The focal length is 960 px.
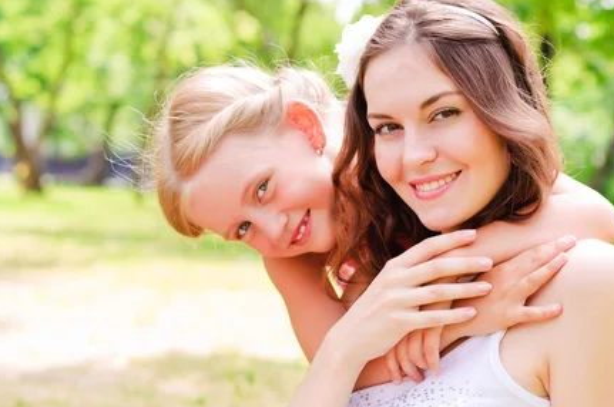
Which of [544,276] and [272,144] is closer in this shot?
[544,276]

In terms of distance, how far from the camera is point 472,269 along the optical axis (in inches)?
75.6

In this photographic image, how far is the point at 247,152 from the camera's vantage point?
2.45m

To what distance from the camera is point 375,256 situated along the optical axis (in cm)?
233

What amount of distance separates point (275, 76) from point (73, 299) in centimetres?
864

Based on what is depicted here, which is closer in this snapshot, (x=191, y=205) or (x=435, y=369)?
(x=435, y=369)

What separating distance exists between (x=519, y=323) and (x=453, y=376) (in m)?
0.18

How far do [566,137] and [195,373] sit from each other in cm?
555

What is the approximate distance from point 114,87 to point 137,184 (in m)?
36.3

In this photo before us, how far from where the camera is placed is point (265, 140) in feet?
8.23

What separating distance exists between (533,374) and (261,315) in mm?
8630

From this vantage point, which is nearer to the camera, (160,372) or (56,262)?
(160,372)

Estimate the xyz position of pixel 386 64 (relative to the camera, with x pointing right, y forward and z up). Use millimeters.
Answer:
(160, 1930, 279)

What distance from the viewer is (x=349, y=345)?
1.99 metres

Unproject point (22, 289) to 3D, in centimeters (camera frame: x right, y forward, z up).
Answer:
(-344, 1141, -104)

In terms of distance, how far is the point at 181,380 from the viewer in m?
7.29

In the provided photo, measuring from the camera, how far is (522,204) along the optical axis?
199 centimetres

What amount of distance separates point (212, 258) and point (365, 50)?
1411 cm

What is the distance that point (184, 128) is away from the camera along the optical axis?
2.53 meters

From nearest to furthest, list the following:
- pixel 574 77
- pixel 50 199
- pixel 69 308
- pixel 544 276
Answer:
pixel 544 276, pixel 69 308, pixel 574 77, pixel 50 199

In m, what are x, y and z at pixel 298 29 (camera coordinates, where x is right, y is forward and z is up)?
(-0.26, 28.45, 5.20)

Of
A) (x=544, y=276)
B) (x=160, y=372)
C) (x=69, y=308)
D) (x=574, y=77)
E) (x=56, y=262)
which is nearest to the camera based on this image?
(x=544, y=276)

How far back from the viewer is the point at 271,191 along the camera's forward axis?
8.09 ft
